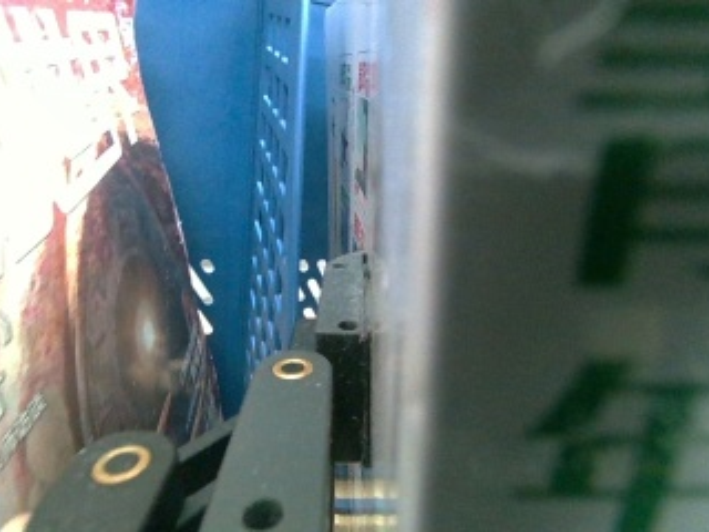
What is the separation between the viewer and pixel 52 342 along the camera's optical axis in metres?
0.094

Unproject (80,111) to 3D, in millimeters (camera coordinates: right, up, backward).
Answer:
(-69, 39, -121)

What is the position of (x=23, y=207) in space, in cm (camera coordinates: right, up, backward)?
(-6.2, 1.1, -8.9)

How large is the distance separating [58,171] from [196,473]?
2.86 inches

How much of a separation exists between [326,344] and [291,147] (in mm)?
74

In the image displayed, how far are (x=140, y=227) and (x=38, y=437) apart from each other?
0.082m

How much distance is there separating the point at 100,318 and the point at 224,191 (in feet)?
0.384

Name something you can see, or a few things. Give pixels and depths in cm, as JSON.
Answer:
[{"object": "red-covered magazine", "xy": [7, 253], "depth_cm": 8.3}, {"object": "blue perforated divider", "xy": [244, 187], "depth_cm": 22.6}]

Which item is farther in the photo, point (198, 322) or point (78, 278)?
point (198, 322)

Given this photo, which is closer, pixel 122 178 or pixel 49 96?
pixel 49 96

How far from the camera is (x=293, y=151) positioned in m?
0.139

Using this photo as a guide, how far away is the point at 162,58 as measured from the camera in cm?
19.1

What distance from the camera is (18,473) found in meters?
0.082

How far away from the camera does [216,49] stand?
0.643 ft

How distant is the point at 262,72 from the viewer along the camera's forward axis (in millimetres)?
194

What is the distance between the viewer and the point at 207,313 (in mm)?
253

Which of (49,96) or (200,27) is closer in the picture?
(49,96)

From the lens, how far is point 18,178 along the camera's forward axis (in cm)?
8.8
